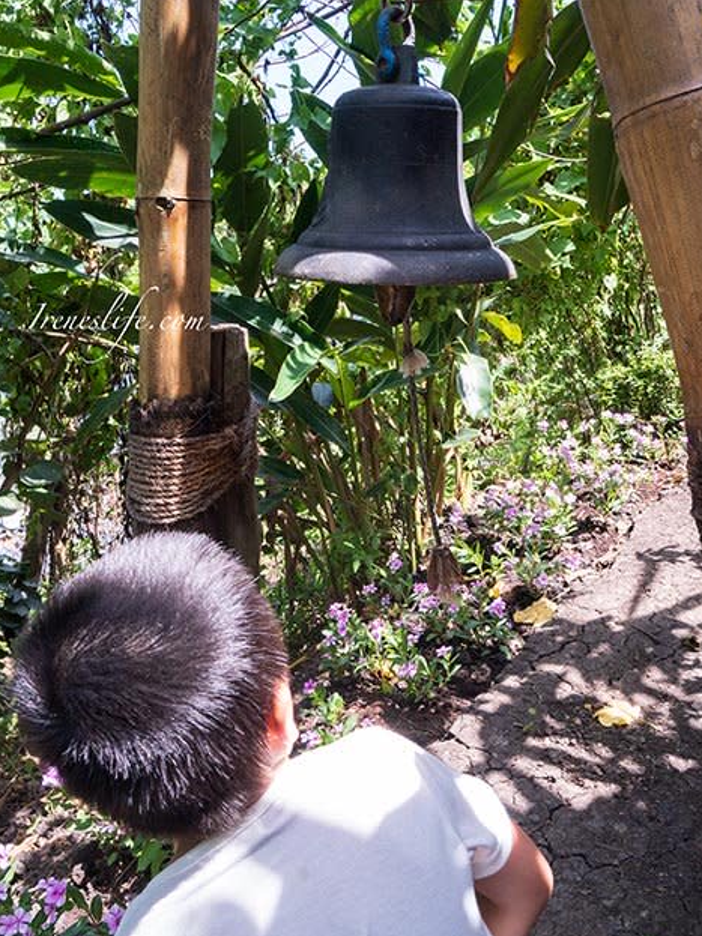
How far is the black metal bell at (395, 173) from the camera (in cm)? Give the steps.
Edge pixels: (277, 263), (513, 264)
True span: about 34.6 cm
Span in the image = sqrt((513 - 277)^2 + (264 - 263)^2) = 236 px
Focal length: about 1030 px
Distance = focal length * true span / span in the image = 1030 * 34.6 / 236 = 151.0 cm
